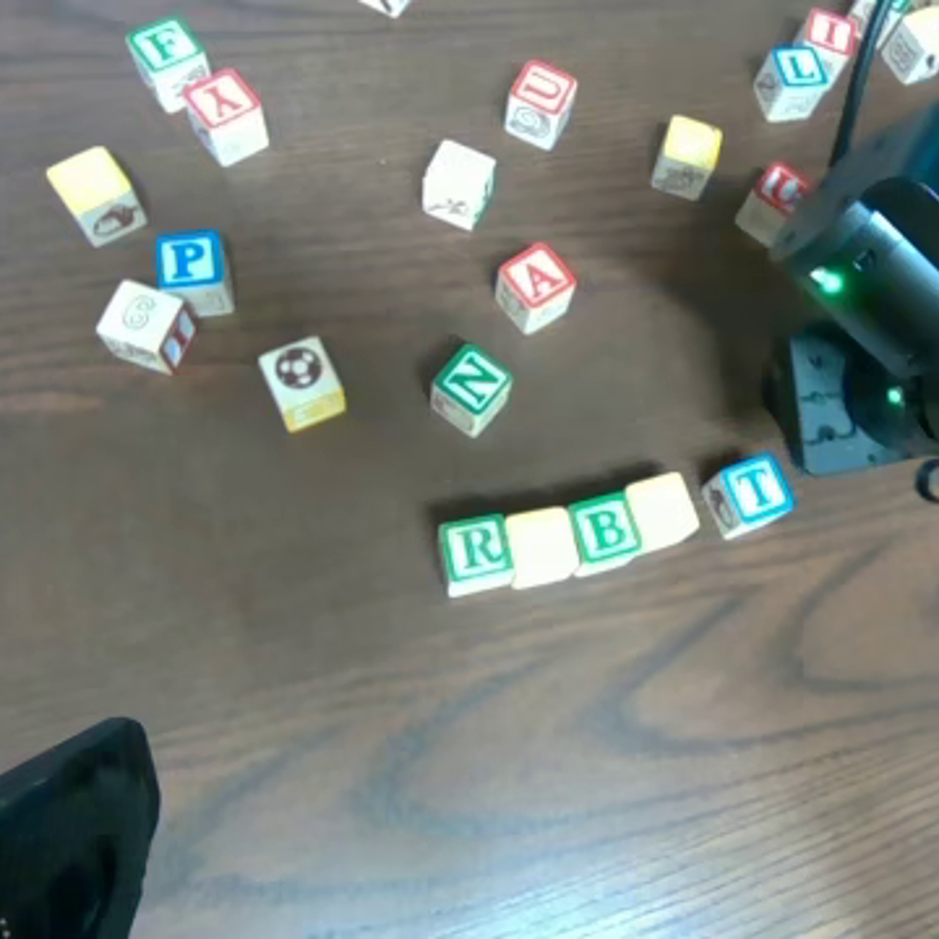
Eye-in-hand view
Operator check: the plain block at x=301, y=374 left or right of TCP? -> left
How far off is the pale yellow-faced cube at x=538, y=530 from whoever took this picture, in cm? No need to be exact. -> approx. 40 cm
Is the pale yellow-faced cube at x=538, y=530 found on the right side of the jaws from the camera's view? Write 1 for yes and 0 for no. -> 0
Robot, how far forward along the tool axis is the plain block at x=301, y=374 from your fingertips, in cm? No need to be exact. -> approx. 31 cm
